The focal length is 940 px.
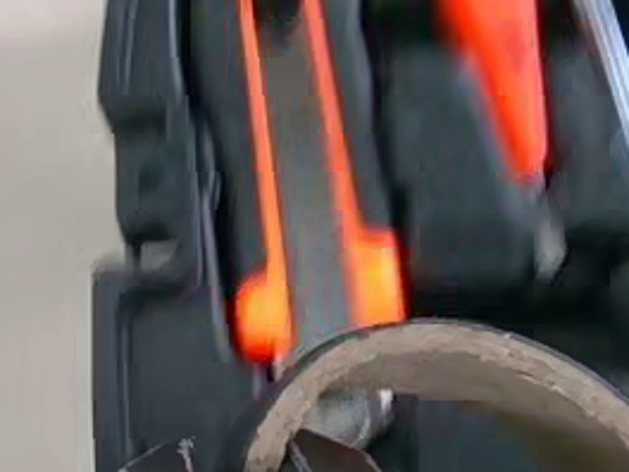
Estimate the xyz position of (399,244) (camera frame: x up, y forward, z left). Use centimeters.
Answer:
(-0.2, 17.1, -1.4)

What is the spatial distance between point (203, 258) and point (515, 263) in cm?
5.2

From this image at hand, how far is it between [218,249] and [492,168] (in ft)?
0.165

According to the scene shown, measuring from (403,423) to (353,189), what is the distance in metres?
0.048

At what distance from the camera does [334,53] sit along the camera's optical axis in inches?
7.69

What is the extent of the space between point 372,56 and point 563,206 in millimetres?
52

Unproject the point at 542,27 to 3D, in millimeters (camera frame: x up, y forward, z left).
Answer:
(40, 203, -44)

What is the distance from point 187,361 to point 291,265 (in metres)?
0.026

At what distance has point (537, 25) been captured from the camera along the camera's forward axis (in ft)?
0.656

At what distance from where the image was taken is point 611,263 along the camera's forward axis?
0.555 ft

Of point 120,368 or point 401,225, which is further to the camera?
point 401,225

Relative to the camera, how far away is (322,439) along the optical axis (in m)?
0.087

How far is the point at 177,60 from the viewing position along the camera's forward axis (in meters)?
0.189

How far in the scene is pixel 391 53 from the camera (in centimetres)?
20.0

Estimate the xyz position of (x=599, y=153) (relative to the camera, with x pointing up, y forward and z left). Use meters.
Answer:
(0.014, 0.178, -0.048)

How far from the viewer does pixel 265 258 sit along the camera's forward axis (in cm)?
16.5

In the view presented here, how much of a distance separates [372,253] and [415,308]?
12 millimetres

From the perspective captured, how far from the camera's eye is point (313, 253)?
0.166 m

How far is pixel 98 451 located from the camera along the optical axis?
13.1 cm
